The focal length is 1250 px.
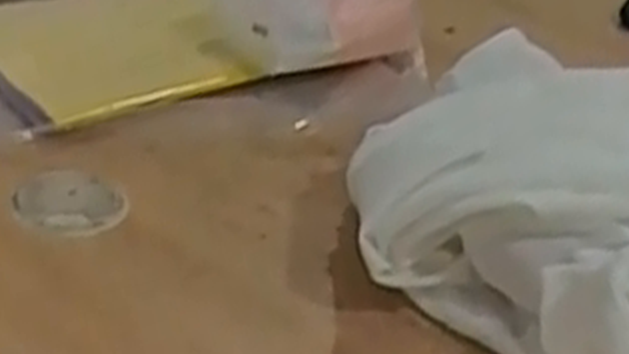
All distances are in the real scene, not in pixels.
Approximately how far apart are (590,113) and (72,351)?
29.9cm

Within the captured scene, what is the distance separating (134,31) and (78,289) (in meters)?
0.344

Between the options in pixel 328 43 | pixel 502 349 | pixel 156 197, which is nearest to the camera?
pixel 502 349

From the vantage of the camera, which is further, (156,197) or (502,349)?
(156,197)

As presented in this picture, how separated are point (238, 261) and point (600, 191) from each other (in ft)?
0.625

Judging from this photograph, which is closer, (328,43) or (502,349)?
(502,349)

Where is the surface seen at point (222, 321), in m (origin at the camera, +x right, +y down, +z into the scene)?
(-0.046, 0.073, 0.630)

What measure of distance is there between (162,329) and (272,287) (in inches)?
2.74

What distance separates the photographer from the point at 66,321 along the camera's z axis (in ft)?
2.036

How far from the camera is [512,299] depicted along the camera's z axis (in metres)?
0.633

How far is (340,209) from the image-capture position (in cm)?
71.9

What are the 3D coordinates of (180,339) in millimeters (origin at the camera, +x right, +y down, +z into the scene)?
(-66, 80, 613)

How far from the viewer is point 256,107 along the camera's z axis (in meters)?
0.801

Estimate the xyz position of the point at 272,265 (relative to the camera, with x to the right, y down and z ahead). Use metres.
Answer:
(-0.023, 0.047, 0.676)

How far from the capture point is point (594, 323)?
53.1 centimetres

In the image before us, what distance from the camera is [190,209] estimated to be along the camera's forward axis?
72.6 cm

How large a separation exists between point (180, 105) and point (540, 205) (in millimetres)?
276

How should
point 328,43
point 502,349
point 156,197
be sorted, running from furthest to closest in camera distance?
point 328,43
point 156,197
point 502,349

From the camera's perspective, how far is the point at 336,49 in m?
0.809

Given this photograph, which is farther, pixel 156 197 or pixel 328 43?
pixel 328 43

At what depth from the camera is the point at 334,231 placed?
702 mm

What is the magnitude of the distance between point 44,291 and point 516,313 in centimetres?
24.0

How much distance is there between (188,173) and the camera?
2.500 feet
